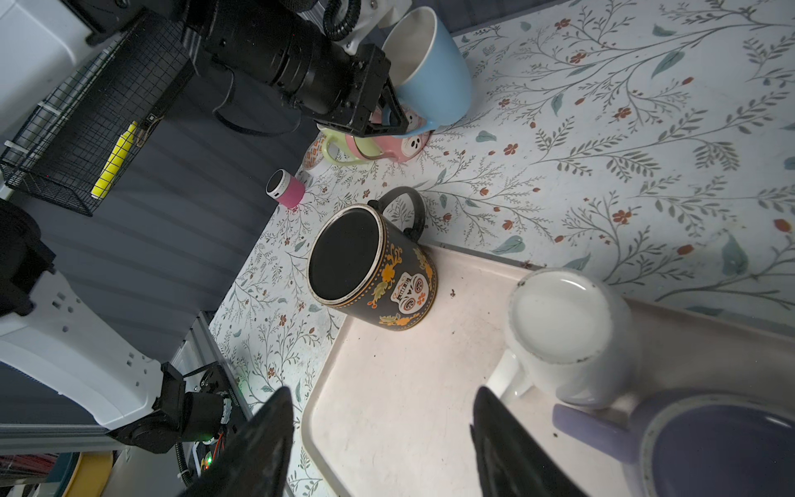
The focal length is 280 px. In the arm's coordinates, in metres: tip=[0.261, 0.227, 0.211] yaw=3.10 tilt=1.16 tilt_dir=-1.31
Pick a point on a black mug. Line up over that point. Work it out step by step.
Black mug: at (371, 273)
Going straight down, the gripper lands at: (516, 426)
Offset right in the picture ~ -0.068 m
Offset up in the picture ~ 0.105 m
Picture right, in the arm's axes = (cos(yaw), sin(yaw)) = (cos(3.10), sin(3.10)) = (-0.999, 0.042)
Picture up, in the arm's axes = (-sin(yaw), cos(yaw)) = (-0.042, -0.999)
Move = offset right * picture right + offset up * picture up = -0.068 * (-0.999, 0.042) + 0.105 * (-0.042, -0.999) = (0.064, -0.108) m
New position = tip + move = (0.261, 0.227) + (0.064, -0.108) = (0.325, 0.119) m
Length of the move = sqrt(0.064**2 + (-0.108)**2) = 0.126 m
Already lined up (within 0.02 m)? 0.126 >= 0.02, so no
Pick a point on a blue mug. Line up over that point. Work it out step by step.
Blue mug: at (429, 71)
Going straight down, the gripper lands at: (516, 426)
Offset right in the picture ~ 0.021 m (measured parallel to the ground, though from here the point appears left of the landing spot)
Offset up in the picture ~ 0.285 m
Picture right, in the arm's axes = (cos(yaw), sin(yaw)) = (cos(3.10), sin(3.10)) = (-0.999, 0.042)
Picture up, in the arm's axes = (-sin(yaw), cos(yaw)) = (-0.042, -0.999)
Move = offset right * picture right + offset up * picture up = 0.021 * (-0.999, 0.042) + 0.285 * (-0.042, -0.999) = (-0.033, -0.284) m
New position = tip + move = (0.261, 0.227) + (-0.033, -0.284) = (0.228, -0.057) m
Length of the move = sqrt((-0.033)**2 + (-0.284)**2) = 0.286 m
Already lined up (within 0.02 m)? 0.286 >= 0.02, so no
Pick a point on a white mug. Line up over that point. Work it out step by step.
White mug: at (572, 353)
Going straight down, the gripper lands at: (516, 426)
Offset right in the picture ~ 0.059 m
Offset up in the picture ~ 0.025 m
Picture right, in the arm's axes = (cos(yaw), sin(yaw)) = (cos(3.10), sin(3.10)) = (-0.999, 0.042)
Picture up, in the arm's axes = (-sin(yaw), cos(yaw)) = (-0.042, -0.999)
Move = offset right * picture right + offset up * picture up = 0.059 * (-0.999, 0.042) + 0.025 * (-0.042, -0.999) = (-0.060, -0.022) m
New position = tip + move = (0.261, 0.227) + (-0.060, -0.022) = (0.201, 0.205) m
Length of the move = sqrt((-0.060)**2 + (-0.022)**2) = 0.064 m
Already lined up (within 0.02 m)? 0.064 >= 0.02, so no
